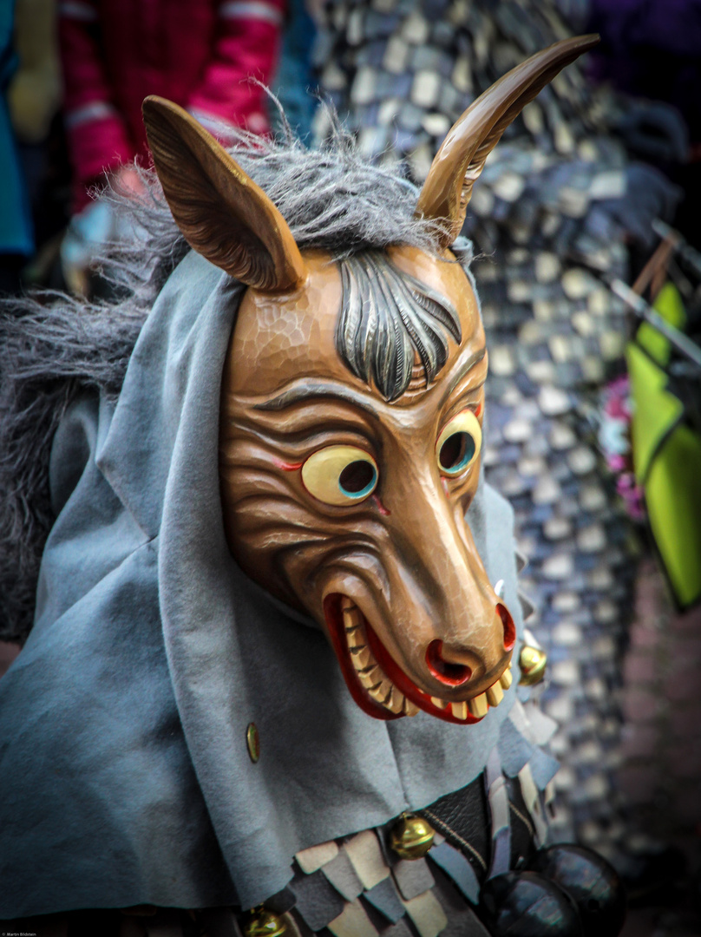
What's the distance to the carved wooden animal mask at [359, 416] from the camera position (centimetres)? about 82.6 cm
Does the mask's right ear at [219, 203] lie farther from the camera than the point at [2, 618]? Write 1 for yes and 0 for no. 0
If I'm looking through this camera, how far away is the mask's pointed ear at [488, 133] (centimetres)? about 87.4 cm
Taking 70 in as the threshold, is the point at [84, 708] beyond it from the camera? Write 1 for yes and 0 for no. 0
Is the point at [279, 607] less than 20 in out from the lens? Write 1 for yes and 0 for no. 0
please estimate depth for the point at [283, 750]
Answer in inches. about 35.6 in
